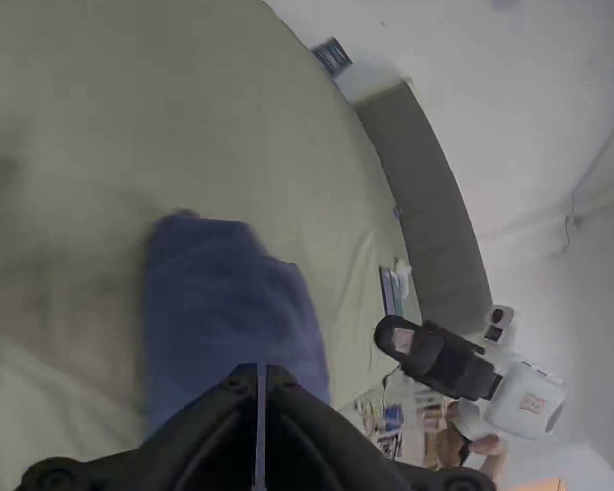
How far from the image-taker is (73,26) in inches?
5.52

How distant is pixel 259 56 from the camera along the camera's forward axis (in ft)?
1.558

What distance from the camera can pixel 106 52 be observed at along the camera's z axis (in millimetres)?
171

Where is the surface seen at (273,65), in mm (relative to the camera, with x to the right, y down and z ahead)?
(-59, -380, 529)

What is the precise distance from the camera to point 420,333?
23.3 cm

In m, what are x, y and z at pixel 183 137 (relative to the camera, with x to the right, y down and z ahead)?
(-0.112, -0.102, 0.238)

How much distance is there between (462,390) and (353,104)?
4.520 ft

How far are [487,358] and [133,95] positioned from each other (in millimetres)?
393

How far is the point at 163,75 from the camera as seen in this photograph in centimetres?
23.1

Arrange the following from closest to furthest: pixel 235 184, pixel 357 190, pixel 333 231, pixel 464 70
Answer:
1. pixel 235 184
2. pixel 333 231
3. pixel 357 190
4. pixel 464 70

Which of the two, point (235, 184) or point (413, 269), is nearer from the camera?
point (235, 184)

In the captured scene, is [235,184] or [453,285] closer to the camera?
[235,184]

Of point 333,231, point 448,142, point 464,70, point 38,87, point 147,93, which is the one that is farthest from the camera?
point 448,142

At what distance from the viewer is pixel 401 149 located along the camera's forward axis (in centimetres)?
114.9

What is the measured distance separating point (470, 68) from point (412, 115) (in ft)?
1.808

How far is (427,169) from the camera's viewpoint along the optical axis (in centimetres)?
108.0

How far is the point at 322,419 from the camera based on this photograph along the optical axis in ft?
0.230

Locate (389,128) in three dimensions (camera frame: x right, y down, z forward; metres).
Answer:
(0.380, -0.515, 1.195)

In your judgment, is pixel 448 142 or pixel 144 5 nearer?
pixel 144 5

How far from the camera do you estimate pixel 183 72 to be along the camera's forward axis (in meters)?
0.261

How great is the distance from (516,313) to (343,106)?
1008 millimetres

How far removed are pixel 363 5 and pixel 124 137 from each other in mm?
1157

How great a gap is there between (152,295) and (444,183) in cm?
111.6
